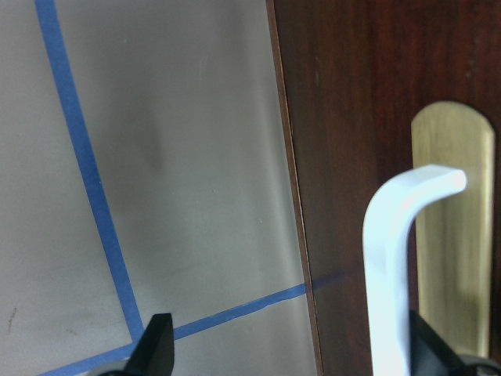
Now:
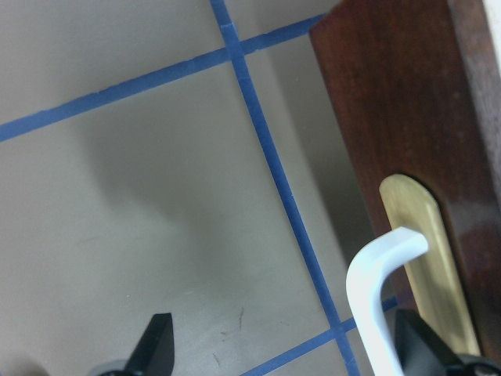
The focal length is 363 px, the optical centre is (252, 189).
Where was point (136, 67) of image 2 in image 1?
out of view
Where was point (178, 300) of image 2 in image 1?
out of view
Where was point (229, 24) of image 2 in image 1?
out of view
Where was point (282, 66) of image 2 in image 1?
[108, 20]
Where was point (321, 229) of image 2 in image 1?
[134, 228]
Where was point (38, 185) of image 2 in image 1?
out of view
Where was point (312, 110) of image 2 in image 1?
[141, 85]
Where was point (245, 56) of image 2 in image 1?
out of view
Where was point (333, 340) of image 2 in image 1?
hidden
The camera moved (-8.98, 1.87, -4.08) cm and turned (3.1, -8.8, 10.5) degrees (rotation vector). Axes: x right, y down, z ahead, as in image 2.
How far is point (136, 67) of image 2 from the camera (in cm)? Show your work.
Match in image 1: out of view, so can't triangulate
Depth ≈ 25.0 cm
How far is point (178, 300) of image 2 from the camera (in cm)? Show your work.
Match in image 1: out of view, so can't triangulate
Depth ≈ 27.5 cm
